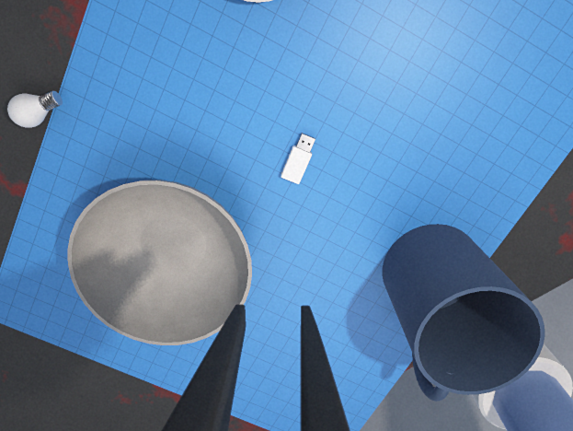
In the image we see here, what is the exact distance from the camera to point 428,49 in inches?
13.53

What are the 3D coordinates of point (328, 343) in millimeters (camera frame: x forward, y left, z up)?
(438, -41, -125)

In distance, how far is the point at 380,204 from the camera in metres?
0.388

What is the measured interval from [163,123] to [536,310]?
30.5cm

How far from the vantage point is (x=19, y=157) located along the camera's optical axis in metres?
0.373

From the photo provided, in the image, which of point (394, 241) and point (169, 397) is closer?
point (394, 241)

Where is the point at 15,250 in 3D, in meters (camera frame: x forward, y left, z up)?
(0.402, 0.243, -0.032)

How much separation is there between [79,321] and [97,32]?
0.856 feet

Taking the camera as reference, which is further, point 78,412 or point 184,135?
point 78,412

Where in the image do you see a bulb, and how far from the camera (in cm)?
(32, 108), 33.7 cm

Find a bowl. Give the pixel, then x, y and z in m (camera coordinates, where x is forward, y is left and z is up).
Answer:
(159, 262), at (0.402, 0.113, -0.041)

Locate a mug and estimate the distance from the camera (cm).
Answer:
(468, 325), 38.5 cm

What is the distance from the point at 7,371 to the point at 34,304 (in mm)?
88

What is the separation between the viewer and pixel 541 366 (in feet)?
1.390

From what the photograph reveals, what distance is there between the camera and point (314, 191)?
383mm

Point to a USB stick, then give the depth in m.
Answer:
(298,159), 0.366 m

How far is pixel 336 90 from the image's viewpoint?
1.162 feet

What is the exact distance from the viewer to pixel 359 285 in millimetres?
416

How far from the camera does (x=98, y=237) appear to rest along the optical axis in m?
0.373

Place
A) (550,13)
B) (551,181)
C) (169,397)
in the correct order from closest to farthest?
(550,13), (551,181), (169,397)

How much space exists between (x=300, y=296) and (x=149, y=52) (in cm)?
24.3
